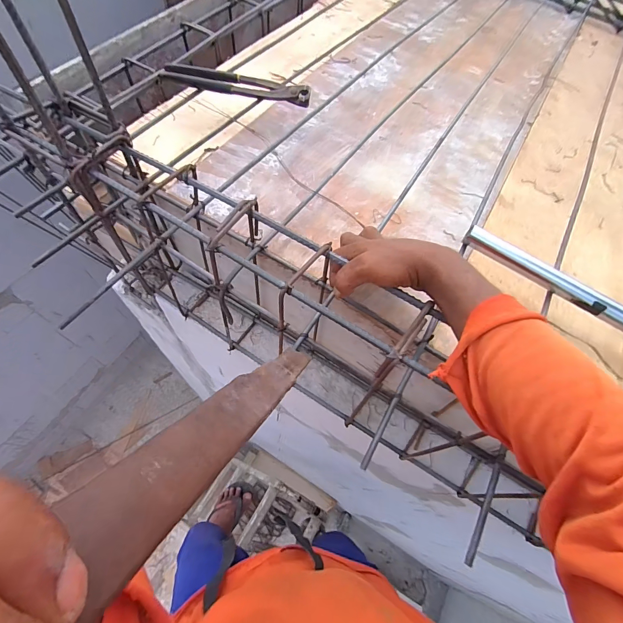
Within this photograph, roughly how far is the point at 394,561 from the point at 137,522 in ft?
9.082

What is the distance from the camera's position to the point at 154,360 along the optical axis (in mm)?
2577

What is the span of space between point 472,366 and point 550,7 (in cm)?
105.1

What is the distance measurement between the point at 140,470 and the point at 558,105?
897 millimetres

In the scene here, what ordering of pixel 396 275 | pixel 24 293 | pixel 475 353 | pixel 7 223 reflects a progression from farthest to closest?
pixel 24 293 → pixel 7 223 → pixel 396 275 → pixel 475 353

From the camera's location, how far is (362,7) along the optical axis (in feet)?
2.458

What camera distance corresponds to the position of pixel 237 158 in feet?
1.651

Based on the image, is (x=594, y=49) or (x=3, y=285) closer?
(x=594, y=49)

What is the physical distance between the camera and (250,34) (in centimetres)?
75.0

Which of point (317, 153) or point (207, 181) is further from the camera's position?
point (317, 153)

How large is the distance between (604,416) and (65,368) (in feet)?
8.152

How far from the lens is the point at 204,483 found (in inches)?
5.26

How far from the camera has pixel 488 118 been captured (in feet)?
2.007

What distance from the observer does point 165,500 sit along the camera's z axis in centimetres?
11.0

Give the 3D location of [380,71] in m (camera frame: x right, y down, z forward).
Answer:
(0.134, -0.468, 0.651)

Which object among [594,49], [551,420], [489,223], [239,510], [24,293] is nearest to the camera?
[551,420]

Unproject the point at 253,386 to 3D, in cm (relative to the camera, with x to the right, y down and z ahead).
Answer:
(-3.9, 5.0, 22.3)

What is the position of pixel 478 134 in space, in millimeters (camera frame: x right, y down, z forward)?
(295, -311, 588)

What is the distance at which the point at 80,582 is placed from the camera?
7.3 cm

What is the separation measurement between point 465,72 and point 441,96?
0.117 m

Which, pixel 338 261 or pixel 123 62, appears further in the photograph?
pixel 123 62

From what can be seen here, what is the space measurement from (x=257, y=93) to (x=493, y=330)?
1.554 feet

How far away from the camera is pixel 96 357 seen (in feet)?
7.287
